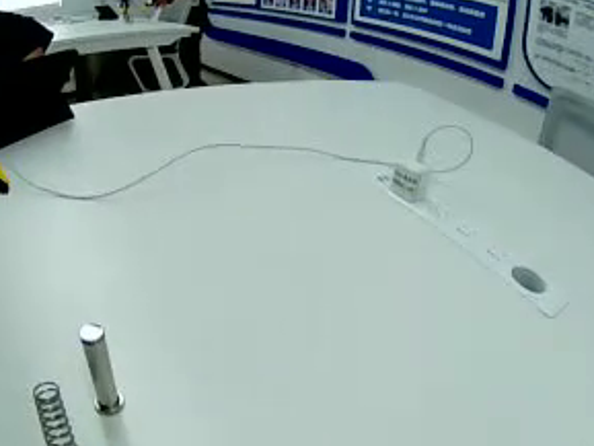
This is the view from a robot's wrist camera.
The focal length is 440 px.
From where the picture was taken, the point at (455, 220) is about 46 centimetres away.
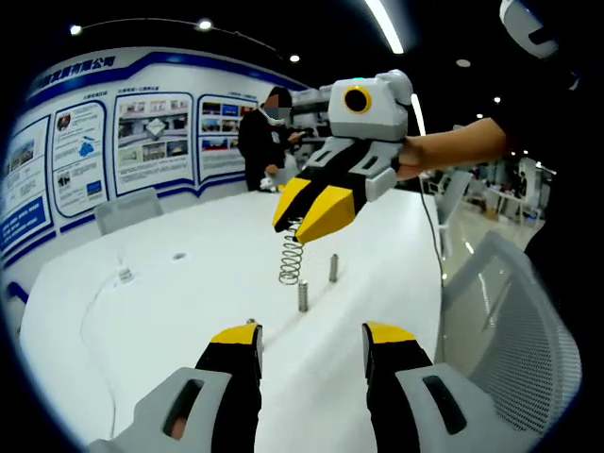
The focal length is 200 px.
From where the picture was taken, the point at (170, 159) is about 170 centimetres away.
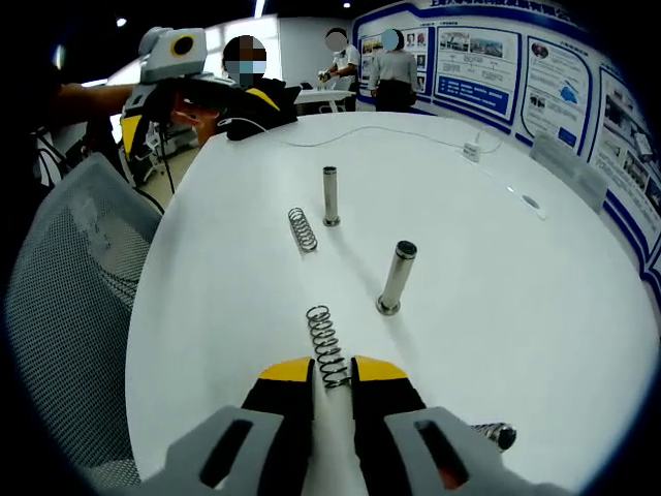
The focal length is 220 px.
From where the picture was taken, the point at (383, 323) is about 14 centimetres away.
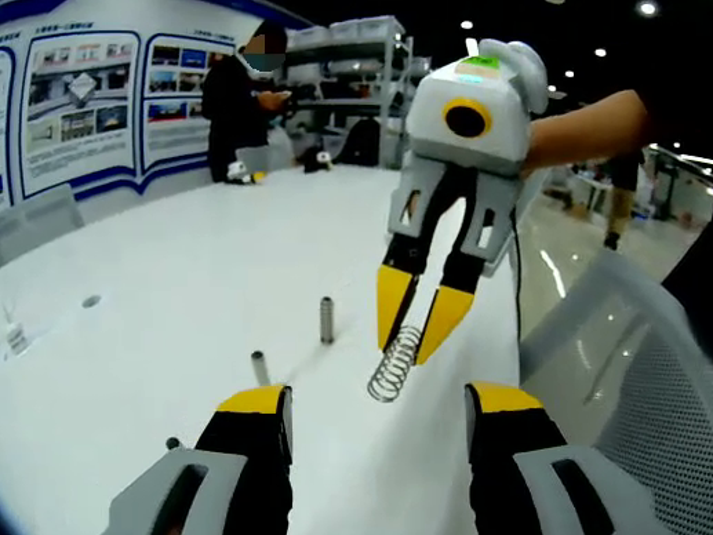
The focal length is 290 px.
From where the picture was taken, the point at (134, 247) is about 53 centimetres away.
